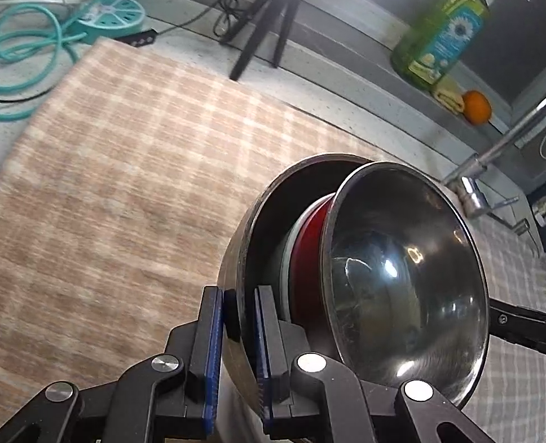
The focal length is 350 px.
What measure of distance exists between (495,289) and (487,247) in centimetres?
7.6

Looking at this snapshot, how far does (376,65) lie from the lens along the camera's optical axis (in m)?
0.525

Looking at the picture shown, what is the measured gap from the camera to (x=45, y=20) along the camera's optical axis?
0.358 m

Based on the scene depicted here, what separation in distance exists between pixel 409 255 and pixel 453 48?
0.483m

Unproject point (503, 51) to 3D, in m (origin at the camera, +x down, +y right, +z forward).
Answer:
(-0.379, 0.546, 0.600)

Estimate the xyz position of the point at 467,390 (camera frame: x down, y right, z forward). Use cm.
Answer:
(7.3, 8.6, 12.0)

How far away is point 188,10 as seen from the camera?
452 mm

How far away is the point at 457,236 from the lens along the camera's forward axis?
0.167 m

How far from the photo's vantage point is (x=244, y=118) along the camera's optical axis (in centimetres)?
37.8

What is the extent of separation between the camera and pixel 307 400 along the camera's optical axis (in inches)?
2.89

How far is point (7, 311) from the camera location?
180 millimetres

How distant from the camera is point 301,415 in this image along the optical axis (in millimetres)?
68

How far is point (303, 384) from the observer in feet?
0.250

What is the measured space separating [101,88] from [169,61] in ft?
0.317

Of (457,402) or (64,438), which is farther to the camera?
(457,402)

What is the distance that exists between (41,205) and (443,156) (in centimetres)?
69.5

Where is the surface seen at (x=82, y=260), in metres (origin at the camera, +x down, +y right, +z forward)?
(0.030, -0.138, 0.225)

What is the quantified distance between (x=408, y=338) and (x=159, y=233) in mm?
197

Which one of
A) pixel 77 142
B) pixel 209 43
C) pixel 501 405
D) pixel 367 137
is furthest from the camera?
pixel 367 137

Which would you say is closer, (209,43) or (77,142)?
(77,142)

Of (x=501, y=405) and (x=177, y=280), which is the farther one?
(x=501, y=405)

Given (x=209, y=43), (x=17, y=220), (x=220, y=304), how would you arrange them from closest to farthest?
1. (x=220, y=304)
2. (x=17, y=220)
3. (x=209, y=43)

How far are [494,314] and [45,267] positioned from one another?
0.286 meters
